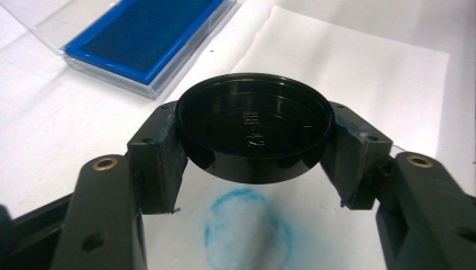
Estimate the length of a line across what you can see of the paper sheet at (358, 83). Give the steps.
True span ≈ 14.5 cm
Endpoints: (247, 52), (440, 106)
Span in the image = sqrt((440 - 247)^2 + (106 - 52)^2) = 200 px
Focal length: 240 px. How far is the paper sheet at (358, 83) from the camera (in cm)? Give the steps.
Depth = focal length * true span / span in the image = 240 * 14.5 / 200 = 17.4 cm
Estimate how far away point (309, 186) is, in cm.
14.2
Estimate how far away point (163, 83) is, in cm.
18.1
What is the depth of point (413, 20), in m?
0.215
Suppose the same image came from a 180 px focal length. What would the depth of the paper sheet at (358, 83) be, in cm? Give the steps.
Depth = focal length * true span / span in the image = 180 * 14.5 / 200 = 13.1 cm
